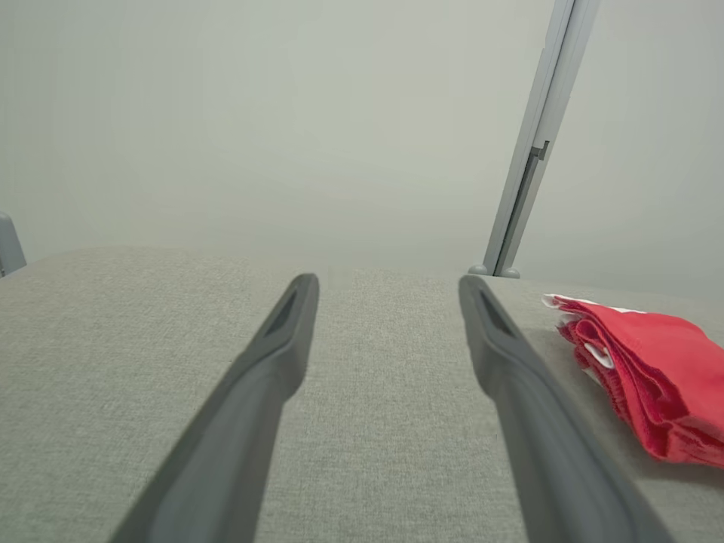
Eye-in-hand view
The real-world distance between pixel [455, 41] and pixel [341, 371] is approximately 554 millimetres.
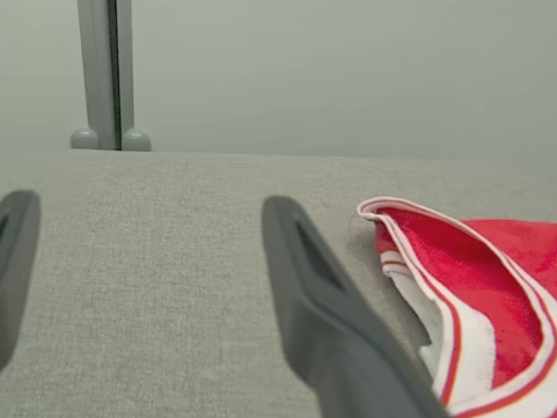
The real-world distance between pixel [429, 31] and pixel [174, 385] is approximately 568 millimetres.
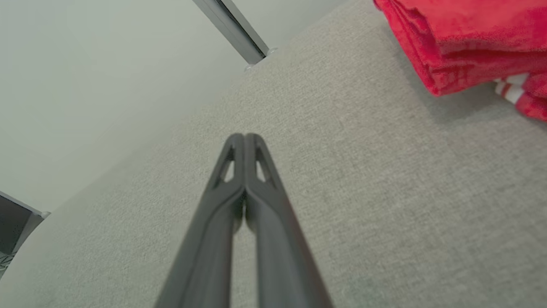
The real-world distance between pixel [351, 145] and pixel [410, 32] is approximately 82 millimetres.
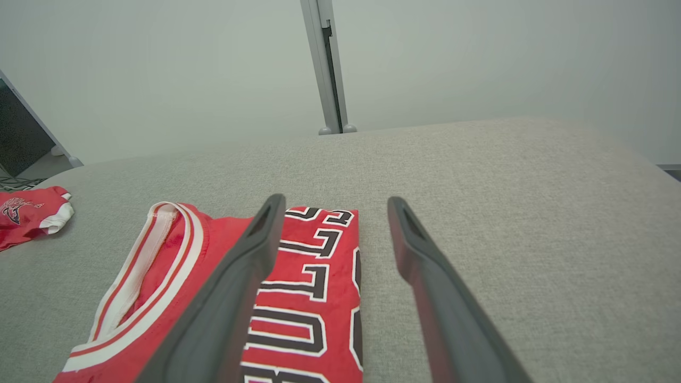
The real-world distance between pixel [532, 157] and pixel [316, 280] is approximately 296 millimetres.
